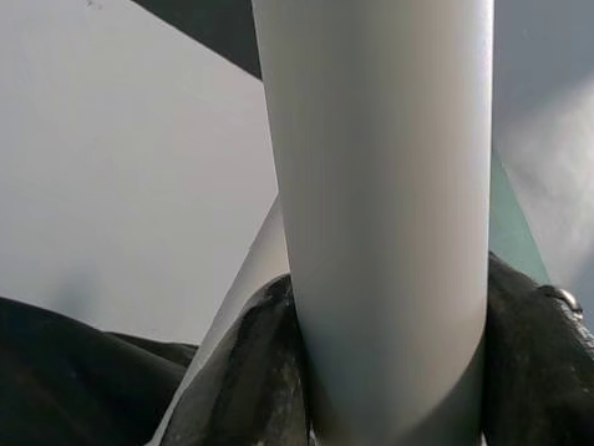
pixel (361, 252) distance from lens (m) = 0.065
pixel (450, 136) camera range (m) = 0.062
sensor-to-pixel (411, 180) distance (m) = 0.062
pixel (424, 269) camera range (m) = 0.064
